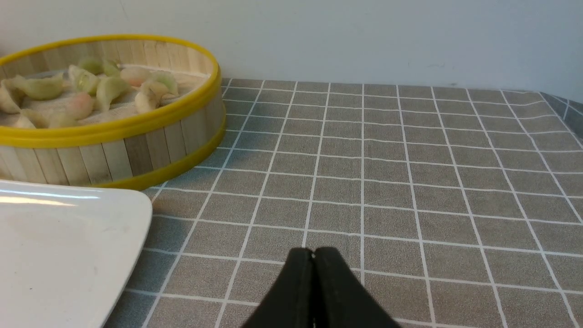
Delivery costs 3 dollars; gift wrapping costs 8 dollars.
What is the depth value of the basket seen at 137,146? 35 cm.
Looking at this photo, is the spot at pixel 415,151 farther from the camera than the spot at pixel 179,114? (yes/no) Yes.
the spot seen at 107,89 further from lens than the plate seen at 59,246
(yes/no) Yes.
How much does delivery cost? 3 dollars
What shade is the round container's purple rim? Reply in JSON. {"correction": "The rim is not purple", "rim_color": "yellow"}
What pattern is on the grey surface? It has a grid of pale lines.
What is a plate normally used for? Serving or holding food
